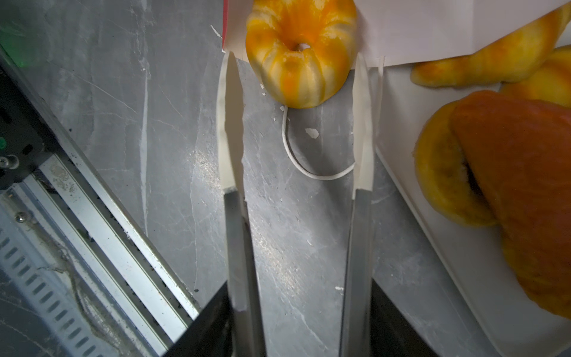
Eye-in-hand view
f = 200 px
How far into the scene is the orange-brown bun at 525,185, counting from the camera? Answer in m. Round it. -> Estimated at 0.12 m.
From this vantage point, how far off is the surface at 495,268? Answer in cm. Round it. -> 20 cm or so.
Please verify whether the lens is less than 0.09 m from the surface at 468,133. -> no
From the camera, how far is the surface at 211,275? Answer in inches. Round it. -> Depth: 8 in.
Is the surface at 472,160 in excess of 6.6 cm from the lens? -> yes
